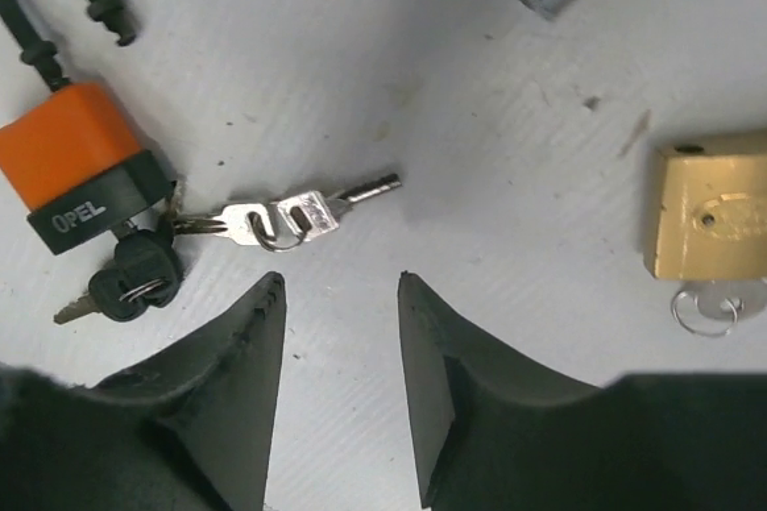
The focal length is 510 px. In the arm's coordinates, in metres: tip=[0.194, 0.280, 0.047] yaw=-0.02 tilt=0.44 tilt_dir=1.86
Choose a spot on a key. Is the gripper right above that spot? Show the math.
Key: pixel (311, 214)
Going straight down, the gripper lands at: (354, 236)
Gap right in the image: about -0.014 m
Gap up in the image: about 0.008 m
Image right, in the arm's axes = (cos(yaw), sin(yaw)) = (cos(-0.02), sin(-0.02)) = (1.000, -0.020)
Image up, in the arm's axes = (-sin(yaw), cos(yaw)) = (0.020, 1.000)
Move = gap right * image right + gap up * image up = -0.014 * (1.000, -0.020) + 0.008 * (0.020, 1.000) = (-0.014, 0.008) m
New position = tip + move = (0.194, 0.280) + (-0.014, 0.008) = (0.180, 0.288) m
Length of the move = sqrt((-0.014)^2 + 0.008^2) = 0.016 m
Lined up (within 0.02 m)? 0.016 < 0.02, so yes
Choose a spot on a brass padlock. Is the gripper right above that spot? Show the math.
Brass padlock: pixel (707, 224)
Going straight down, the gripper lands at: (354, 236)
Gap right in the image: about 0.099 m
Gap up in the image: about 0.020 m
Image right, in the arm's axes = (cos(yaw), sin(yaw)) = (cos(-0.02), sin(-0.02)) = (1.000, -0.020)
Image up, in the arm's axes = (-sin(yaw), cos(yaw)) = (0.020, 1.000)
Move = gap right * image right + gap up * image up = 0.099 * (1.000, -0.020) + 0.020 * (0.020, 1.000) = (0.099, 0.018) m
New position = tip + move = (0.194, 0.280) + (0.099, 0.018) = (0.293, 0.298) m
Length of the move = sqrt(0.099^2 + 0.018^2) = 0.101 m
Lined up (within 0.02 m)? 0.101 >= 0.02, so no
